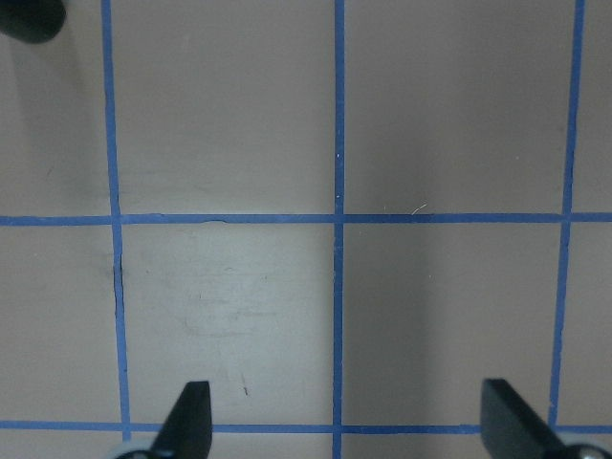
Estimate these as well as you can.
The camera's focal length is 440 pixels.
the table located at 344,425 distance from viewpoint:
49.9 cm
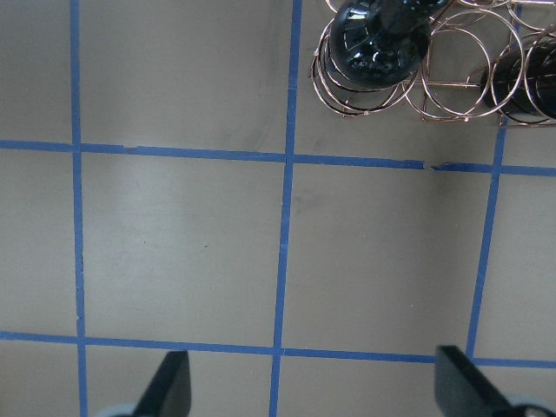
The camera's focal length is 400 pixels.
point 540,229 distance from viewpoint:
47.0 cm
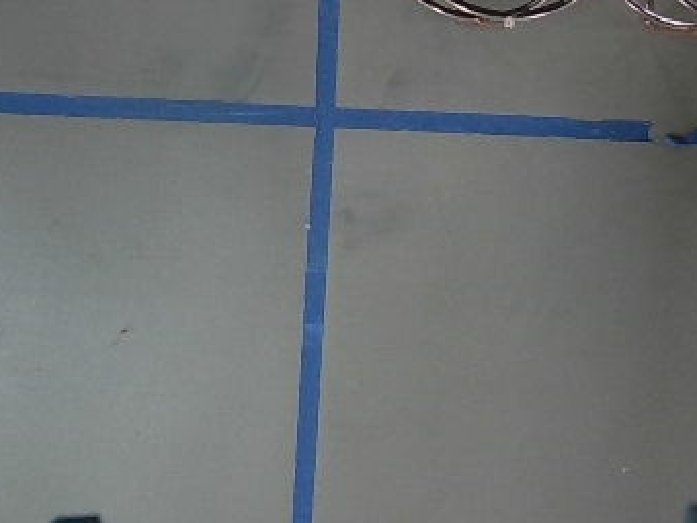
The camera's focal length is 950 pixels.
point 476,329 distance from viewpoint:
47.1 cm
